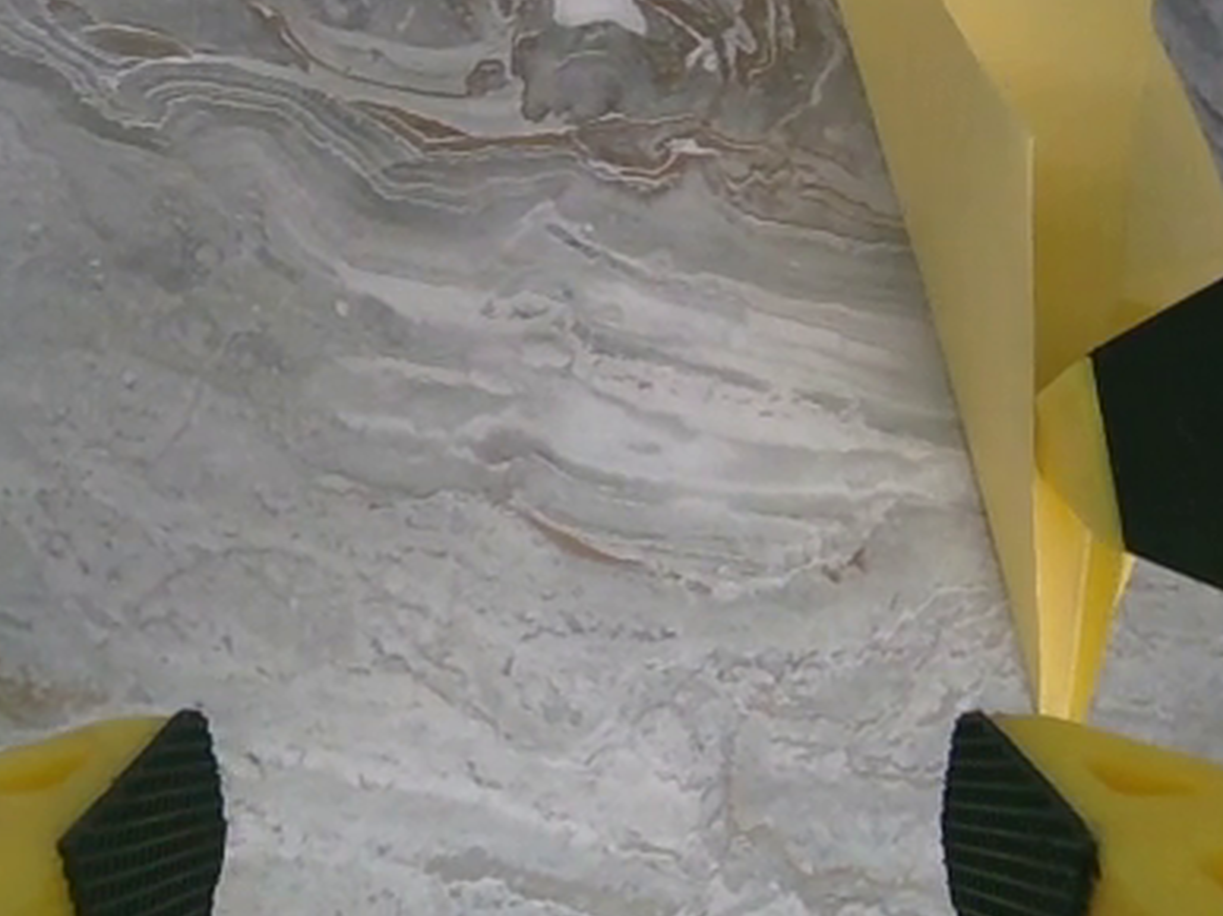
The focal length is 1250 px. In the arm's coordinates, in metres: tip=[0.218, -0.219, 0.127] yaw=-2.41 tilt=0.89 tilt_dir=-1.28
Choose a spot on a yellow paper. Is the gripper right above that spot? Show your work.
Yellow paper: at (1066, 213)
Going straight down, the gripper lands at: (240, 762)
Gap right in the image: about 0.181 m
Gap up in the image: about 0.121 m
Image right, in the arm's axes = (cos(yaw), sin(yaw)) = (cos(-2.41), sin(-2.41)) = (-0.744, -0.668)
Image up, in the arm's axes = (-sin(yaw), cos(yaw)) = (0.668, -0.744)
Move = gap right * image right + gap up * image up = 0.181 * (-0.744, -0.668) + 0.121 * (0.668, -0.744) = (-0.054, -0.211) m
New position = tip + move = (0.218, -0.219) + (-0.054, -0.211) = (0.164, -0.430) m
Distance to move = sqrt((-0.054)^2 + (-0.211)^2) = 0.218 m
Lined up (within 0.02 m)? 0.218 >= 0.02, so no
